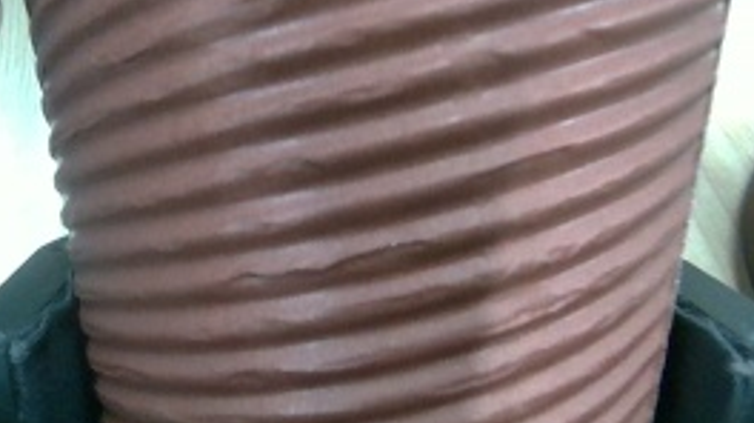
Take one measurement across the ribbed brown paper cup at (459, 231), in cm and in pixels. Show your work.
Physical size ≈ 6.0 cm
Edge pixels: (72, 231), (681, 231)
Size in the image = 681 − 72 = 609 px
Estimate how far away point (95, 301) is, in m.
0.066
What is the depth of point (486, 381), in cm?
5.4
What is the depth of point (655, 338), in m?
0.063
